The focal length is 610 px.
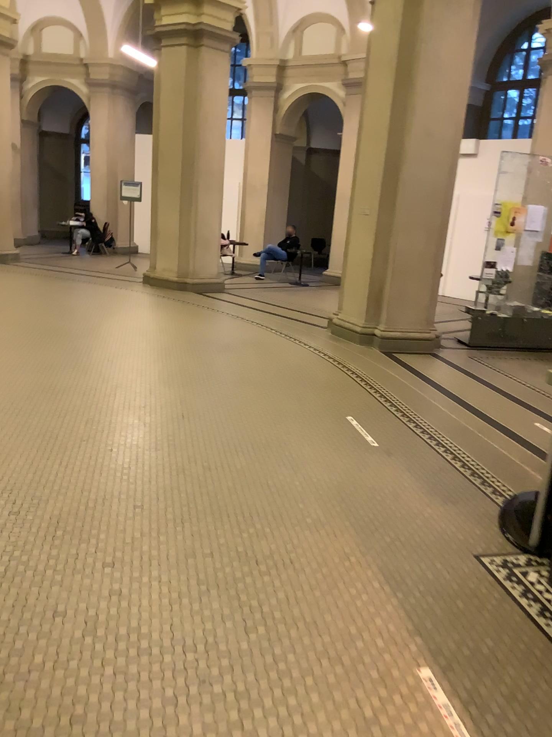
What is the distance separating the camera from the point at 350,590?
2.59 meters

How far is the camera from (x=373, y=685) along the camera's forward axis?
208cm

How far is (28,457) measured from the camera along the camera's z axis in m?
3.58

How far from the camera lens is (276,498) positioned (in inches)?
132

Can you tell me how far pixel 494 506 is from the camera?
3525 millimetres

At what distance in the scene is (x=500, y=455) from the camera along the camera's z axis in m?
4.26

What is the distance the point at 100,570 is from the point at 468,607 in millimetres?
1547

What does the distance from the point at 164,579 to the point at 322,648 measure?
73 centimetres

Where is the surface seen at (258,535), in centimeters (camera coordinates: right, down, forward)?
(-8, 84, 296)

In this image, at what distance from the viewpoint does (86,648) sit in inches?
84.2

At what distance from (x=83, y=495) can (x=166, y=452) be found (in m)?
0.71

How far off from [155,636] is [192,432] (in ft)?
6.63

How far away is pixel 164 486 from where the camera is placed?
3.36 metres

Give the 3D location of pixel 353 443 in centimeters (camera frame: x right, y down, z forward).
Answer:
(54, 57, 423)

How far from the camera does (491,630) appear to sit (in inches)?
95.1

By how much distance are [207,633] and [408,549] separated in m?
1.12

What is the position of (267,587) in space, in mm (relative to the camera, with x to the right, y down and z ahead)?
(-31, 949, 2566)
